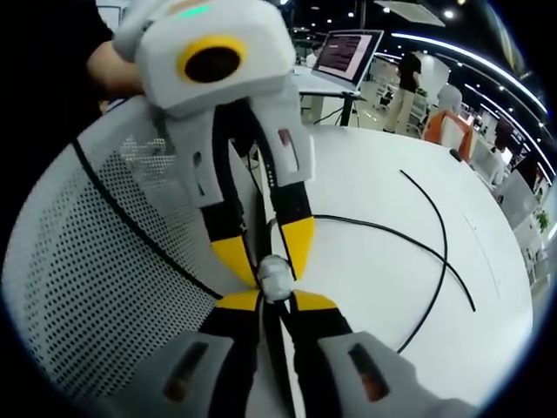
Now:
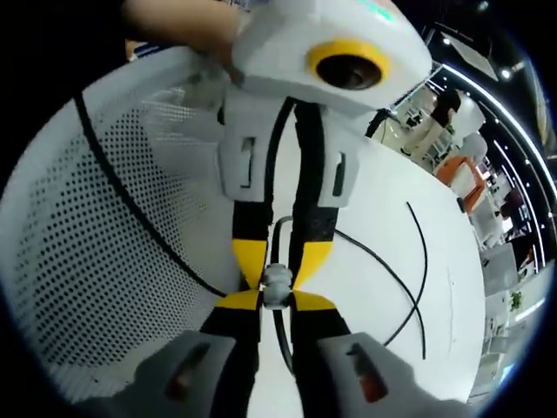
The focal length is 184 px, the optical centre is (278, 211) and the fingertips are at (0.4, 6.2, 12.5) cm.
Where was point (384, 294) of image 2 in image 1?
[408, 261]
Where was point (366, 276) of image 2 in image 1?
[383, 249]
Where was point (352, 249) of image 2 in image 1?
[360, 229]
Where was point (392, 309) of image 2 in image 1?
[422, 273]
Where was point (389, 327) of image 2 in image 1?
[426, 292]
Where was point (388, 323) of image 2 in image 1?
[423, 287]
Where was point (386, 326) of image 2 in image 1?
[423, 291]
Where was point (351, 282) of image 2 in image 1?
[368, 260]
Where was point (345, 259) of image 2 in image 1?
[355, 240]
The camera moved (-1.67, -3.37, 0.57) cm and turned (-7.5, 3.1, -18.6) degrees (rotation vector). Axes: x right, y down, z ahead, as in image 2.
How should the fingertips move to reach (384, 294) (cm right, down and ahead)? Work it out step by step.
Same point in image 1: (408, 261)
Lens distortion: large, but it mostly cancels out here
Corrected for the turn = (408, 261) rotated by (7.5, -3.1, 18.6) degrees = (372, 269)
Shift in y = 269 - 294 = -25 px
Pixels from centre = 269 - 211 = 58 px
Depth = (focal length * move down - pixels from centre * move ahead) / shift = (184 * (-3.37) - 58 * 0.57) / (-25) = (-620.08 - 33.06) / (-25) = -653.14 / (-25) = 26.1 cm
Right of the camera ~ 18.6 cm
Down from the camera ~ 14.7 cm
Offset = (right, down, depth) - fingertips = (18.6, 14.7, 26.1) - (0.4, 6.2, 12.5) = (18.2, 8.5, 13.6) cm
Between the fingers? no
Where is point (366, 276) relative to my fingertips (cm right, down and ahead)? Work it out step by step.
Same point in image 1: (383, 249)
Lens distortion: large, but it mostly cancels out here
Corrected for the turn = (383, 249) rotated by (7.5, -3.1, 18.6) degrees = (355, 252)
Shift in y = 252 - 276 = -24 px
Pixels from centre = 252 - 211 = 41 px
Depth = (focal length * move down - pixels from centre * move ahead) / shift = (184 * (-3.37) - 41 * 0.57) / (-24) = (-620.08 - 23.37) / (-24) = -643.45 / (-24) = 26.8 cm
Right of the camera ~ 14.7 cm
Down from the camera ~ 10.9 cm
Offset = (right, down, depth) - fingertips = (14.7, 10.9, 26.8) - (0.4, 6.2, 12.5) = (14.3, 4.7, 14.3) cm
Between the fingers? no
